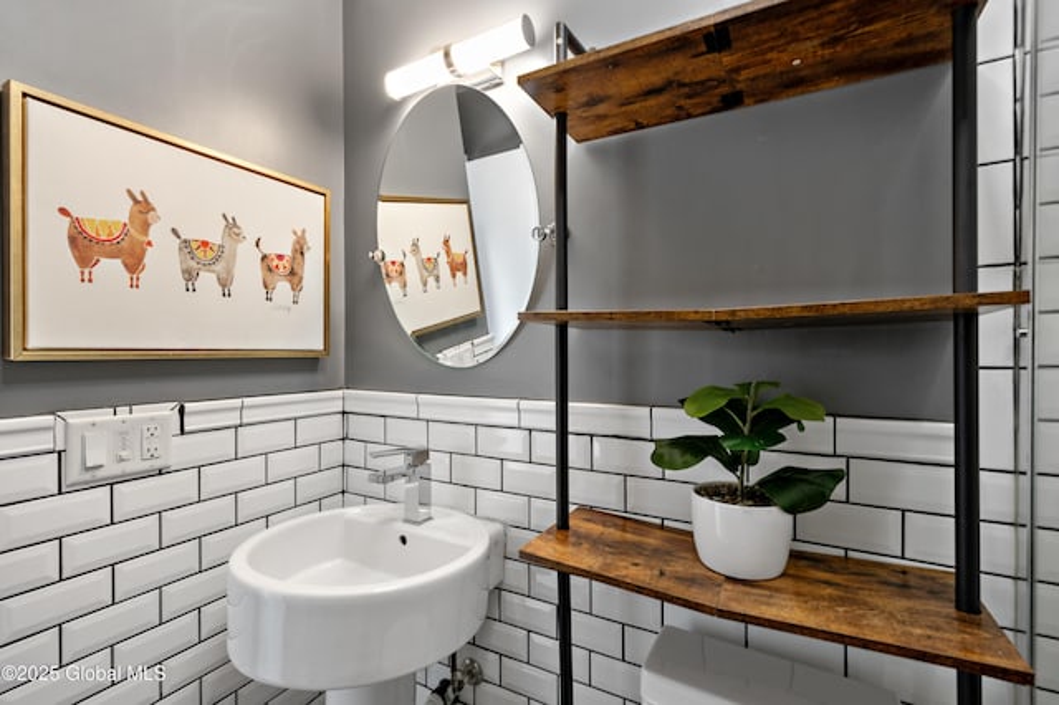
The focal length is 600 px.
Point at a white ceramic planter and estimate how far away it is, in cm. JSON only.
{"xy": [742, 538], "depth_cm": 69.6}
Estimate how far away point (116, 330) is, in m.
0.892
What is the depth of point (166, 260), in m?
0.952
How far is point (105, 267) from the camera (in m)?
0.879
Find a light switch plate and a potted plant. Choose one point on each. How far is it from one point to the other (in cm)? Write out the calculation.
Light switch plate: pixel (116, 447), depth ≈ 89.1 cm
Potted plant: pixel (743, 503), depth ≈ 71.1 cm
Offset in the image plane ≈ 86.3 cm
Depth offset = 89.1 - 71.1 = 18.0 cm
Distance = √(offset in the image plane² + depth offset²) = √(86.3² + 18.0²) = 88.2 cm
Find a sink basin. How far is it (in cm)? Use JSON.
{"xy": [358, 594], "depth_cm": 76.9}
